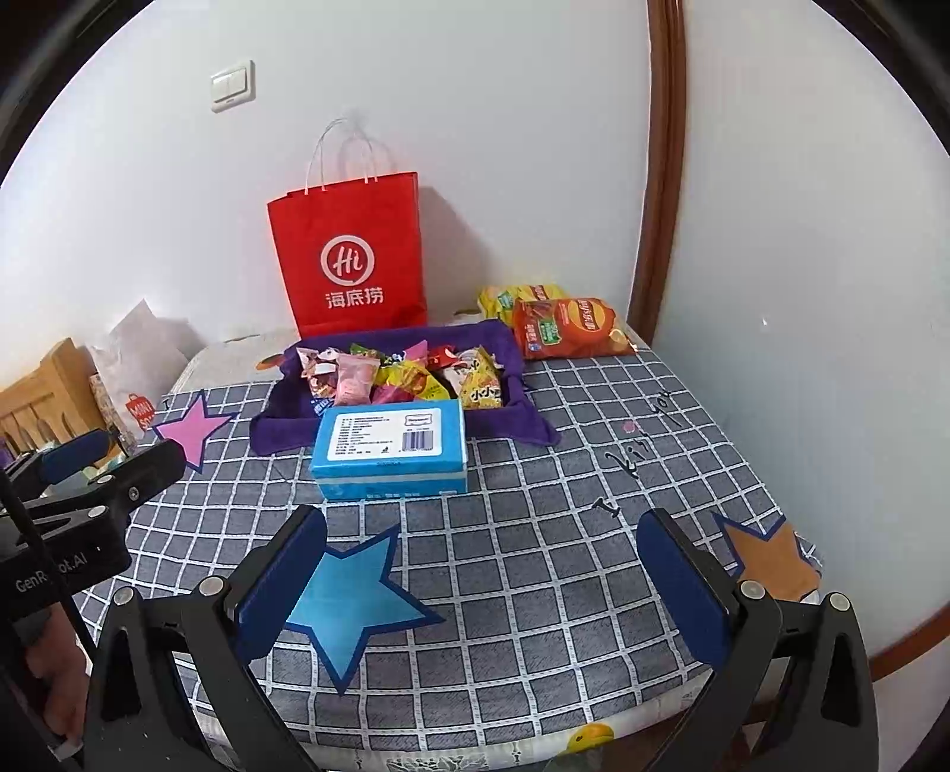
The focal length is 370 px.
How far would I have to move to get from the orange star at (770, 559) to the red paper bag at (348, 242) in a straight line?
(a) 1.350 metres
(b) 0.352 metres
(c) 0.689 metres
(d) 0.179 metres
Answer:
c
Is the breadth of the blue tissue box smaller than 0.19 metres?
(a) Yes
(b) No
Answer:
a
Let me know the depth of the orange star.
(a) 1.145 metres
(b) 0.446 metres
(c) 0.714 metres
(d) 0.278 metres
Answer:
d
